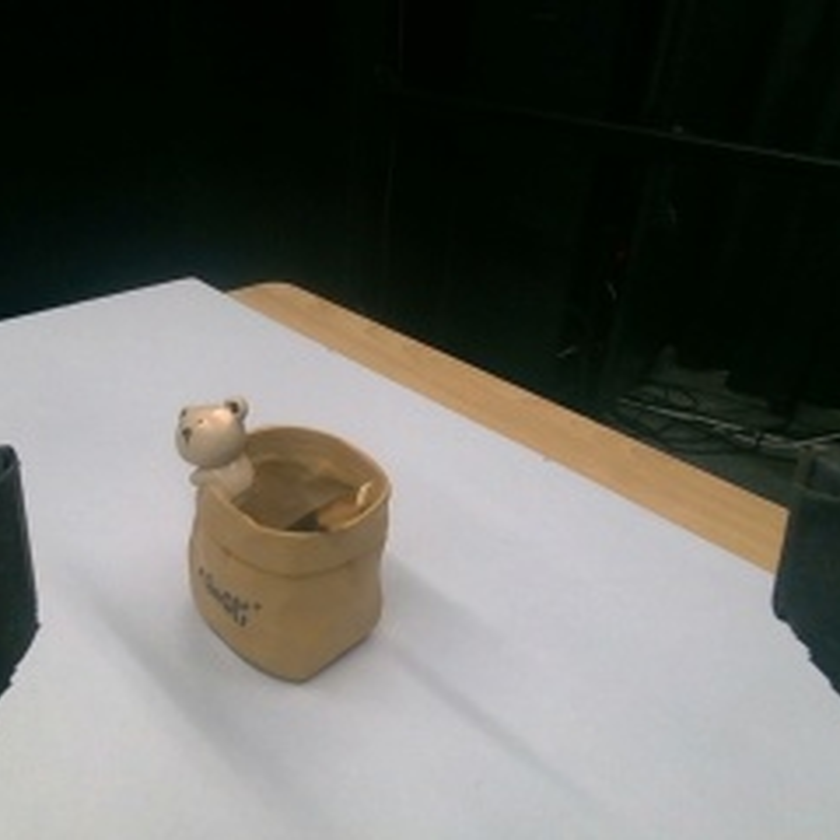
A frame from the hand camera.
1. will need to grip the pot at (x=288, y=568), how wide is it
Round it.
About 3 in.
